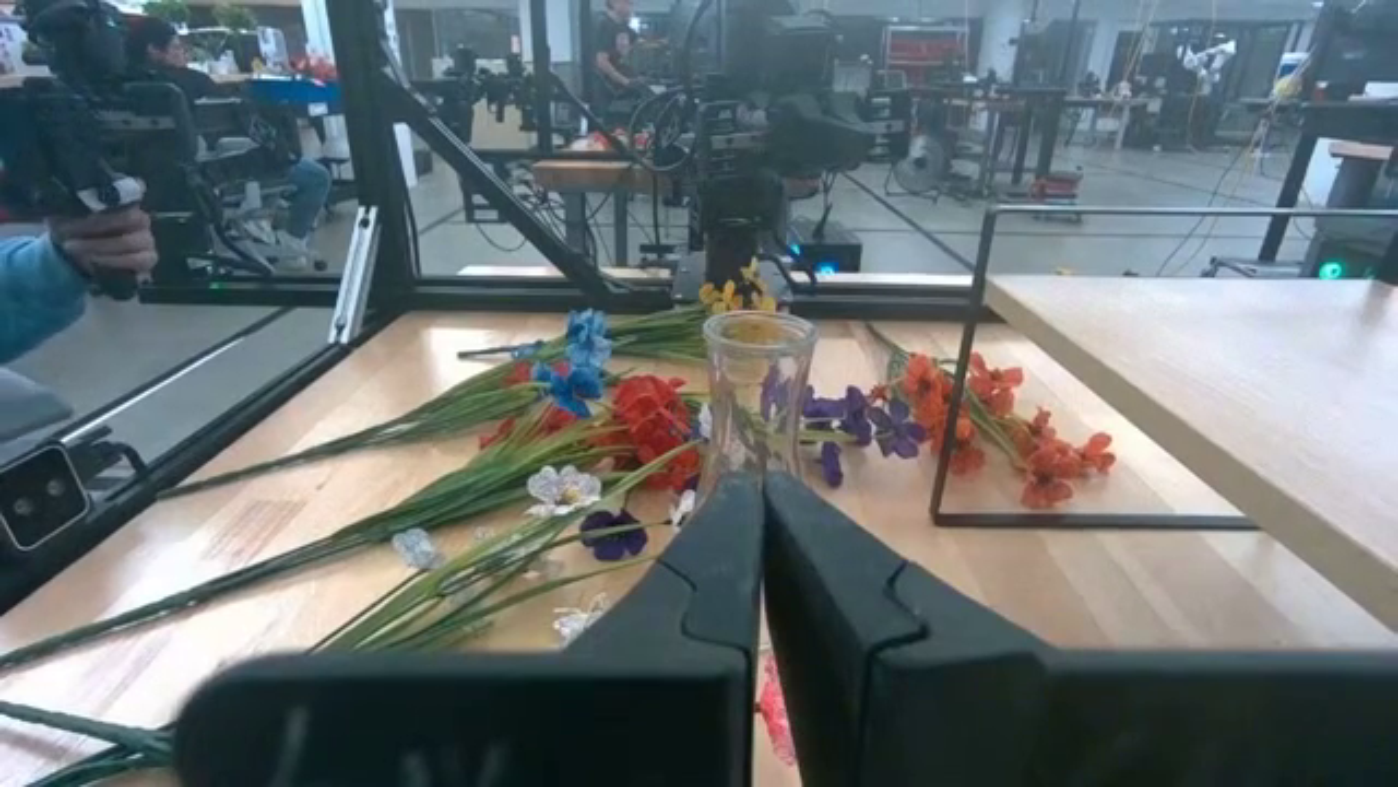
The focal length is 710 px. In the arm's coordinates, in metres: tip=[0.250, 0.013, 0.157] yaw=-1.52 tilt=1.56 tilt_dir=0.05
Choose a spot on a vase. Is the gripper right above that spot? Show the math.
Vase: pixel (759, 342)
Going straight down, the gripper lands: below the picture
Offset right in the picture ≈ 0.013 m
Offset up in the picture ≈ 0.182 m
Picture right, in the arm's axes = (cos(yaw), sin(yaw)) = (cos(-1.52), sin(-1.52)) = (0.051, -0.999)
Picture up, in the arm's axes = (-sin(yaw), cos(yaw)) = (0.999, 0.051)
Move = offset right · picture right + offset up · picture up = 0.013 · (0.051, -0.999) + 0.182 · (0.999, 0.051) = (0.182, -0.004) m
Goal = tip + move = (0.250, 0.013) + (0.182, -0.004) = (0.432, 0.009) m
Distance to move = √(0.182² + (-0.004)²) = 0.182 m
Lined up (within 0.02 m)? 0.182 ≥ 0.02, so no
